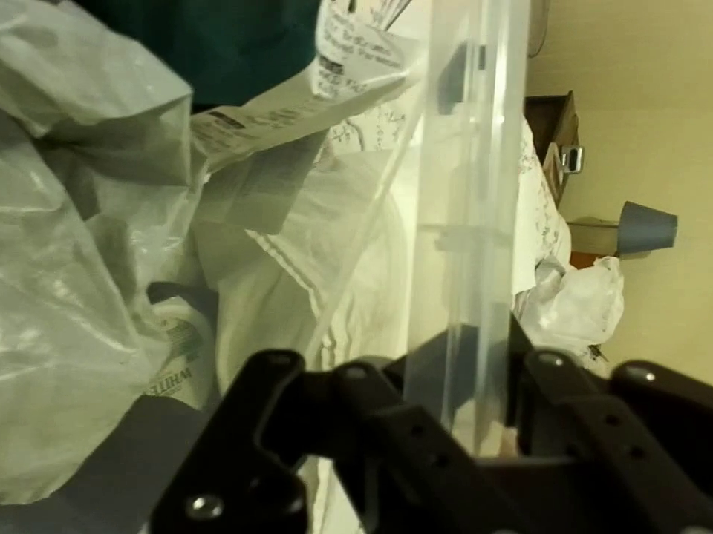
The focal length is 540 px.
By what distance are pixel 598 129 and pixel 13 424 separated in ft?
9.104

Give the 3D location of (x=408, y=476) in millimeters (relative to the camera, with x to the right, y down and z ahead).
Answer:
(9, 34, 89)

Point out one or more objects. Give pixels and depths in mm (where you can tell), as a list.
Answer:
- bottle [178,363]
- grey plastic bag [26,252]: 205 mm

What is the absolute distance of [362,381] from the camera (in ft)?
0.383

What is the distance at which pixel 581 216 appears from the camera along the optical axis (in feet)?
7.951

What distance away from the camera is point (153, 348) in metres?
0.248

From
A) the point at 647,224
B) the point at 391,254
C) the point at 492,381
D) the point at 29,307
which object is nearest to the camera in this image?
the point at 492,381

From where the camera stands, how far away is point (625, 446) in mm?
89

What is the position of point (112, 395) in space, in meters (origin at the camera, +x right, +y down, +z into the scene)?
(-0.100, 0.053, 0.228)

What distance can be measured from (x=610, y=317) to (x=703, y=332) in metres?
0.884

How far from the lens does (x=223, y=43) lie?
0.230 metres

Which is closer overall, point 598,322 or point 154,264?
point 154,264

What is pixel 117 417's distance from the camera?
0.239 meters

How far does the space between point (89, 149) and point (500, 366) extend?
0.676 ft

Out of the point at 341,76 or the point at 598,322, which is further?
the point at 598,322

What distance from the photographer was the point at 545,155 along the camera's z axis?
2.104m

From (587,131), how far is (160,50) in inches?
106.21

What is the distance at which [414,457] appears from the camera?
0.298 feet
